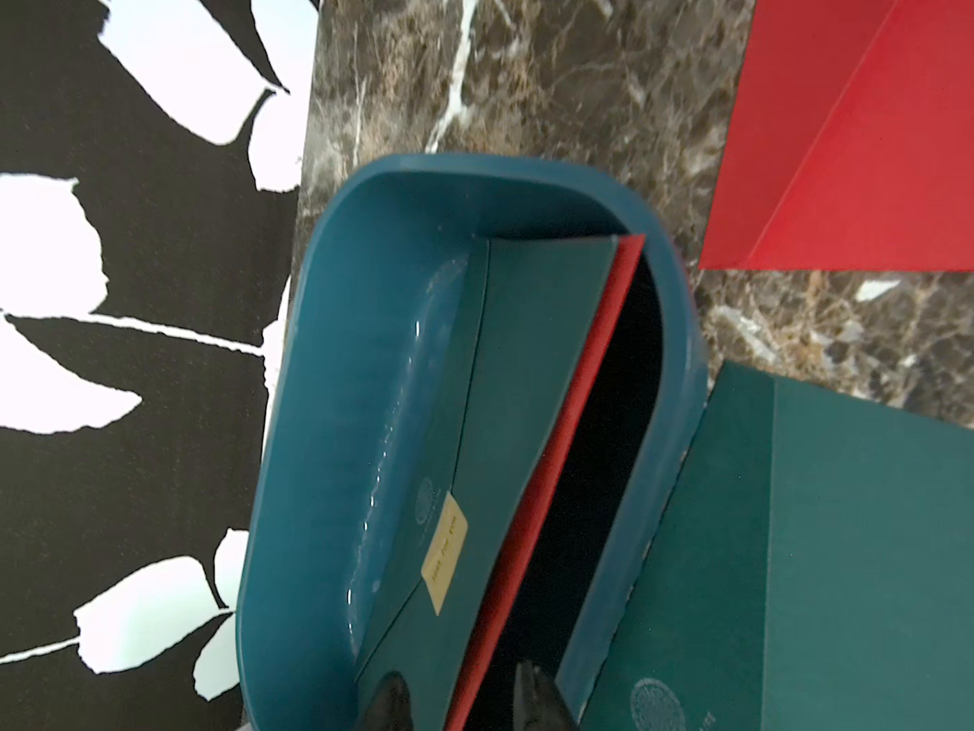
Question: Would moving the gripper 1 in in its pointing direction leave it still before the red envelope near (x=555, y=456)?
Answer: yes

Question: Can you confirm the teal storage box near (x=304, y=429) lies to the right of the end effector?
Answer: no

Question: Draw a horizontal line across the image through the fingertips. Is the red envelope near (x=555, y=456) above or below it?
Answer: above

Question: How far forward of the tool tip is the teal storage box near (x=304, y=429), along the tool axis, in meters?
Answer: approximately 0.131 m

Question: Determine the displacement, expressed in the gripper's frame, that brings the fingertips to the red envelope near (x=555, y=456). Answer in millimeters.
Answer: right 23 mm, up 31 mm and forward 35 mm

